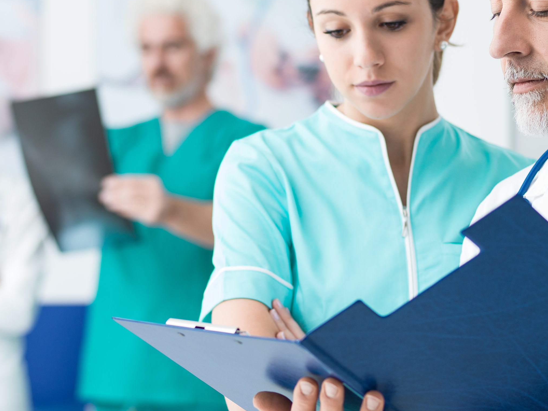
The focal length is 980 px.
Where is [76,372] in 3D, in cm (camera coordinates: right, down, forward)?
(-72, 61, 361)

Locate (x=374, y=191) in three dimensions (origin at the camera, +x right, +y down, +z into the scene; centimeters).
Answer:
(14, -2, 136)

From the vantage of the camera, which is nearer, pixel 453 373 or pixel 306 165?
pixel 453 373

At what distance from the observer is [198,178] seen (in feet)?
8.93

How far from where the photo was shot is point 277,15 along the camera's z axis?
3.55m

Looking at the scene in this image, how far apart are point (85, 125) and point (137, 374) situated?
2.23 ft

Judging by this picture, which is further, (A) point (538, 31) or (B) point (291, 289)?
(B) point (291, 289)

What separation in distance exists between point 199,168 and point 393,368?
2009mm

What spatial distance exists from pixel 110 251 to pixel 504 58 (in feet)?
6.01

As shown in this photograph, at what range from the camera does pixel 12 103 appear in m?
2.55

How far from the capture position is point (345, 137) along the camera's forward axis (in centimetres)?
139

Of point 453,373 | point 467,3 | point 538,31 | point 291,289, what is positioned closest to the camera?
point 453,373

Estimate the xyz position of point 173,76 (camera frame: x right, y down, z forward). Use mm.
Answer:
(-289, -370, 2837)

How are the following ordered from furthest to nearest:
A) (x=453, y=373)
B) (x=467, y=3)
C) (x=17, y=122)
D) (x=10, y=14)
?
1. (x=10, y=14)
2. (x=17, y=122)
3. (x=467, y=3)
4. (x=453, y=373)

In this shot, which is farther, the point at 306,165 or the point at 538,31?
the point at 306,165

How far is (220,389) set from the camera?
98 cm

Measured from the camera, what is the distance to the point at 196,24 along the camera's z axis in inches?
114

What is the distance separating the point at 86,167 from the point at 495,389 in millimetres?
1972

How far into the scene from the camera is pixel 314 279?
1.30 metres

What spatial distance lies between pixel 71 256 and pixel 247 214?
245 cm

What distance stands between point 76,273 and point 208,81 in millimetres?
1097

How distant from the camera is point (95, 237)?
2663 millimetres

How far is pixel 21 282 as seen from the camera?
285cm
